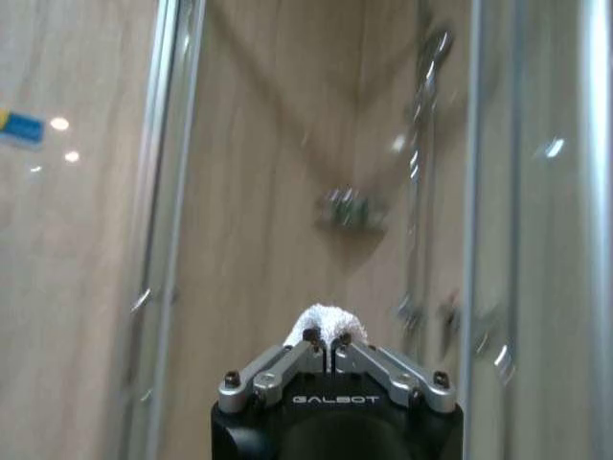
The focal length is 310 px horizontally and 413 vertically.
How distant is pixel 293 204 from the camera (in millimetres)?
1068

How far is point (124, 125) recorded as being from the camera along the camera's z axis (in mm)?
770

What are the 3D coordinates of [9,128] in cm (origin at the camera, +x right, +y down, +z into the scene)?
(-65.1, -16.9, 66.9)

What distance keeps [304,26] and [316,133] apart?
282 mm

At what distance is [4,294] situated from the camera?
657mm

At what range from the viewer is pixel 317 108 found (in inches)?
43.88

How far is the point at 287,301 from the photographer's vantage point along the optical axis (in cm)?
104.1

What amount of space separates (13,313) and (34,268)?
0.257 feet

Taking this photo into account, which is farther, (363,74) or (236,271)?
(363,74)

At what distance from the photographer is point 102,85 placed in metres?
0.739

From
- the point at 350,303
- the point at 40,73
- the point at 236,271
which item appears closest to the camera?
the point at 40,73

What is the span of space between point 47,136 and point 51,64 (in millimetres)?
123

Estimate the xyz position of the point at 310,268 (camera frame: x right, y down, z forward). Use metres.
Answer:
(-0.001, 0.090, 1.093)

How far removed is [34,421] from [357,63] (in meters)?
1.258

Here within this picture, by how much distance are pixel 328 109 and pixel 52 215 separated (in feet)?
2.768

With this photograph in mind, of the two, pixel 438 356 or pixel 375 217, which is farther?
pixel 375 217

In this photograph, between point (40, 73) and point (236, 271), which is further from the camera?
point (236, 271)

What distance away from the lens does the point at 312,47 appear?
1.112 m

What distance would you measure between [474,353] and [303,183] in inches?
25.35

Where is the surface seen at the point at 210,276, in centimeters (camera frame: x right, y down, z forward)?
(-28.7, 9.0, 88.8)

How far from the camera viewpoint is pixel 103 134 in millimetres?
749

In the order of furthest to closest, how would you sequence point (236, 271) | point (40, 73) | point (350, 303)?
point (350, 303)
point (236, 271)
point (40, 73)

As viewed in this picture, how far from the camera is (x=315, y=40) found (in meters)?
1.120
